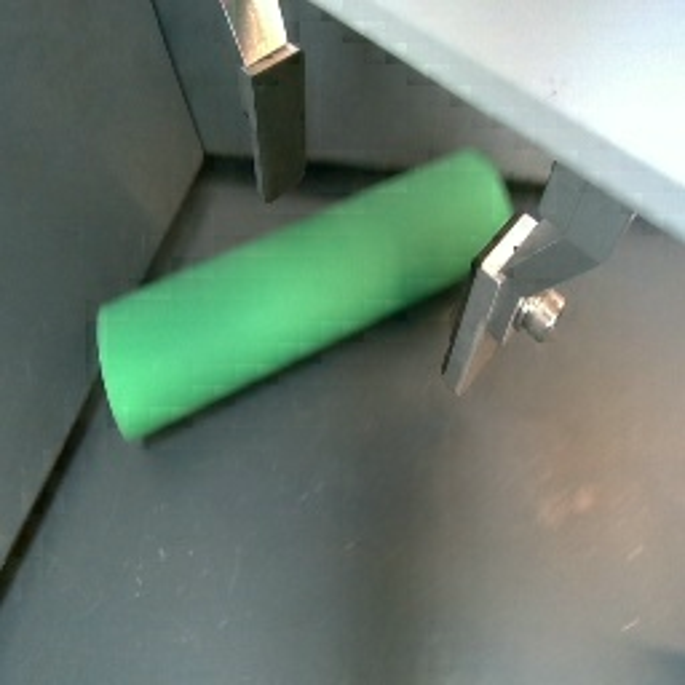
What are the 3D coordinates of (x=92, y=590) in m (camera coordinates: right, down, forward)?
(-0.075, 0.057, 0.128)

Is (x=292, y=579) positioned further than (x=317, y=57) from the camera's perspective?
No

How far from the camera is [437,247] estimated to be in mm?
153

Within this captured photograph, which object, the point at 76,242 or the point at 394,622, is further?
the point at 76,242

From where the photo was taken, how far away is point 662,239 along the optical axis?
0.181 m

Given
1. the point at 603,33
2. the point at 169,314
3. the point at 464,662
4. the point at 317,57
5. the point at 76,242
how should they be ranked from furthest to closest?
the point at 317,57 > the point at 76,242 > the point at 169,314 > the point at 464,662 > the point at 603,33

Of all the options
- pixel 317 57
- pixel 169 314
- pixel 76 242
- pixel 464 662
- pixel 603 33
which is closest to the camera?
pixel 603 33

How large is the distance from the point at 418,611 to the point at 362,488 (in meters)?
0.032

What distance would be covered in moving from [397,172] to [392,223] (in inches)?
2.35

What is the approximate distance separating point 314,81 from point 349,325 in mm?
106

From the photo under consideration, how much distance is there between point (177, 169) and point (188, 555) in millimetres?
138

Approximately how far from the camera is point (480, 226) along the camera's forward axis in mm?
156

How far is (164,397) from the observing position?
136 mm

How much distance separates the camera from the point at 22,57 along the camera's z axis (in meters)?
0.161

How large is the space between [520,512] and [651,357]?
7.3 centimetres

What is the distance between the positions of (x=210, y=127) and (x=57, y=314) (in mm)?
106

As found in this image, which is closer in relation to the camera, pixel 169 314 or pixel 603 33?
pixel 603 33

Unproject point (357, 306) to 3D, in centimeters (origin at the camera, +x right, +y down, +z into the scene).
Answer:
(0.8, -1.0, 14.9)

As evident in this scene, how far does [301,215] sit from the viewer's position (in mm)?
203

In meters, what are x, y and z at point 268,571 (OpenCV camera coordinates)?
(-0.020, 0.052, 0.128)

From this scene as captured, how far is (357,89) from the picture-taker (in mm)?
199

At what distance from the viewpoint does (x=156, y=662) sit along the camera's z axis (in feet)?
0.387

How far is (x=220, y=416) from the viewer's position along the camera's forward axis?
0.154 m
